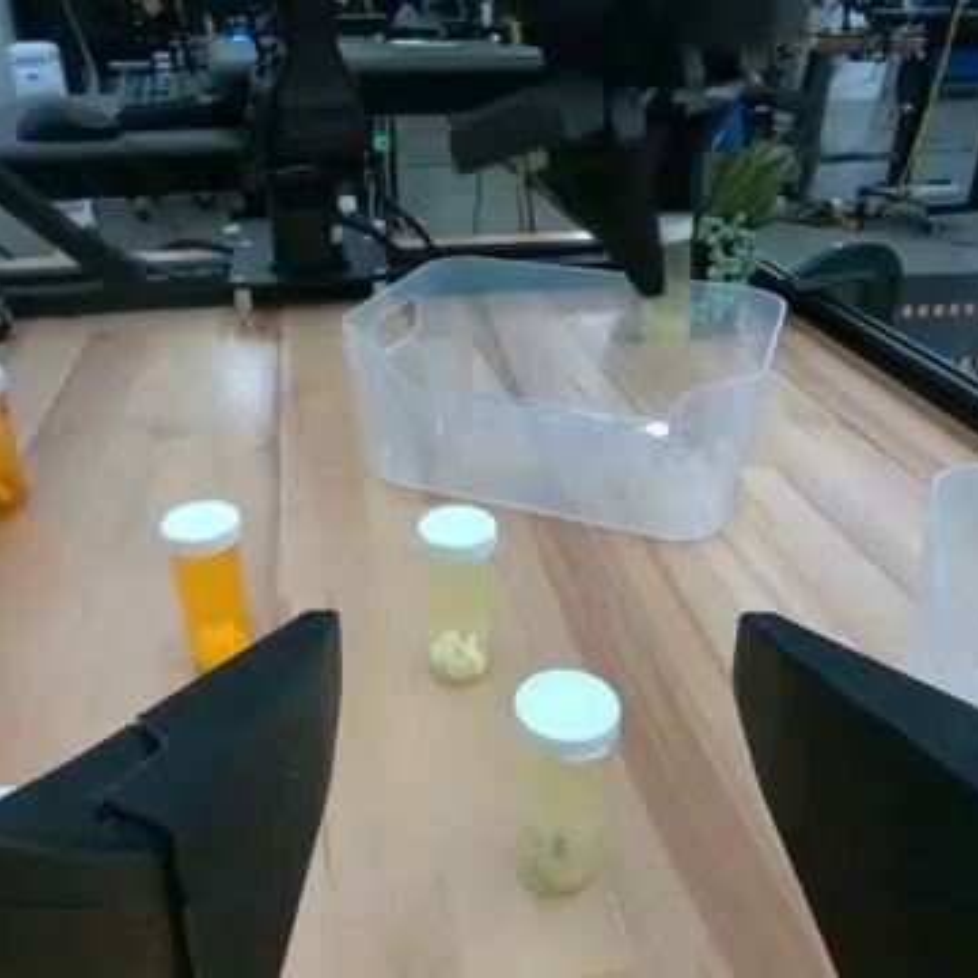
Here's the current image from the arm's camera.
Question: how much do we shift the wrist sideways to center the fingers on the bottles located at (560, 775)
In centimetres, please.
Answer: right by 1.5

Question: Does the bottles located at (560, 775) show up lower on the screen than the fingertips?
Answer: yes

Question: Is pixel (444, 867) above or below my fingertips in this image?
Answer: below

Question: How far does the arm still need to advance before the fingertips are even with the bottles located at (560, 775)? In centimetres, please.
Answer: 9.2

